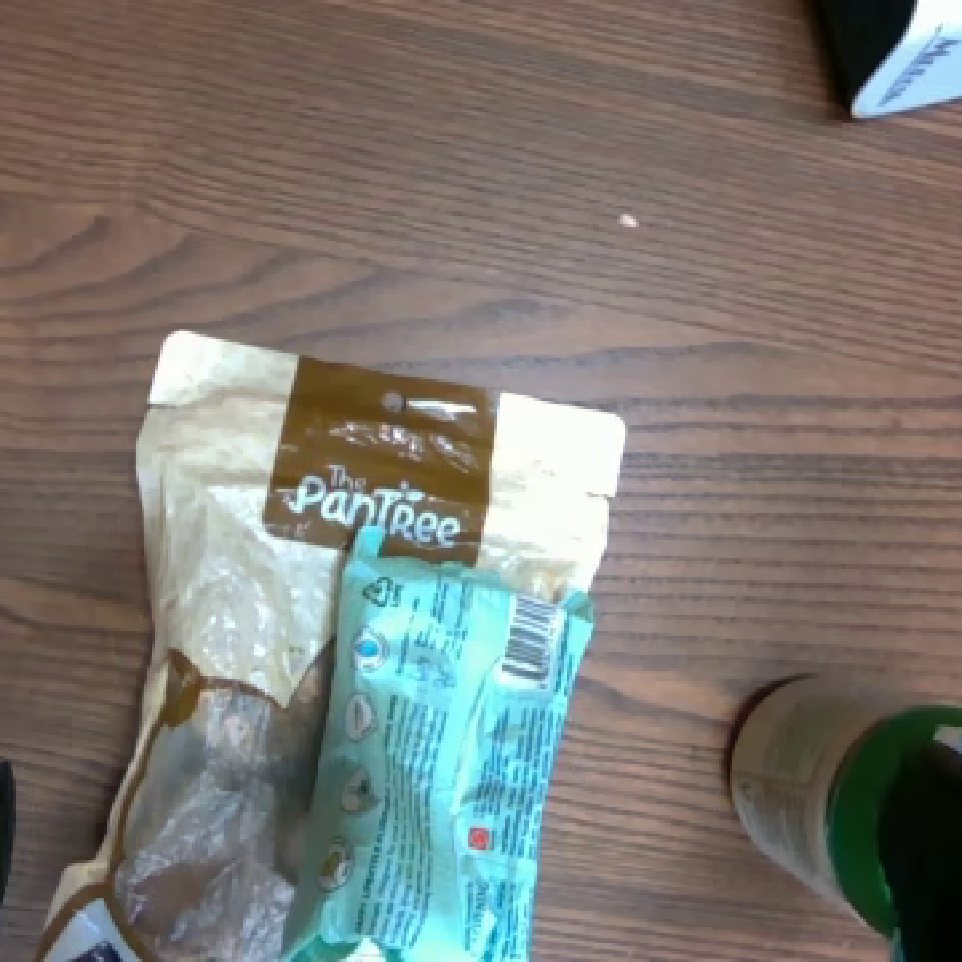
<question>Is the teal packet at (458, 650) left or right of the gripper, and by how much? In meters, please.</question>
<answer>Right by 0.012 meters.</answer>
<question>If the gripper were to line up with the green lid at (861, 770), would it shift left or right?
a: left
b: right</question>
<answer>b</answer>
<question>What is the projected distance from the fingertips to the teal packet at (458, 650) along the approach direction?
a: 0.243 meters
b: 0.449 meters
c: 0.132 meters
d: 0.072 meters</question>
<answer>c</answer>
